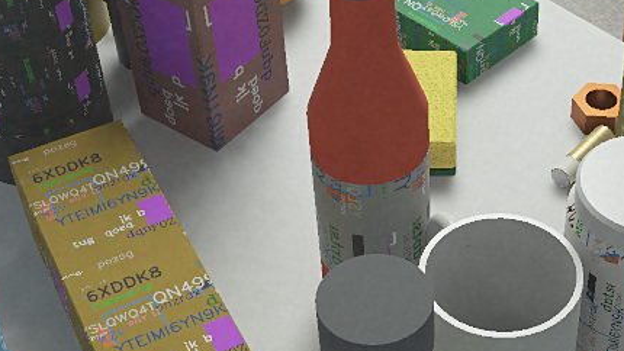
(1) Tell me the distance between the camera and the spot at 111,273. A rough figure will do.
Solution: roughly 26 inches
(2) please estimate depth for the spot at 584,221
A rough figure will do.
Solution: roughly 23 inches
(3) Determine whether the spot at 64,105 is located at a distance greater than 69 inches from the camera. Write 1 for yes and 0 for no.
Solution: 0
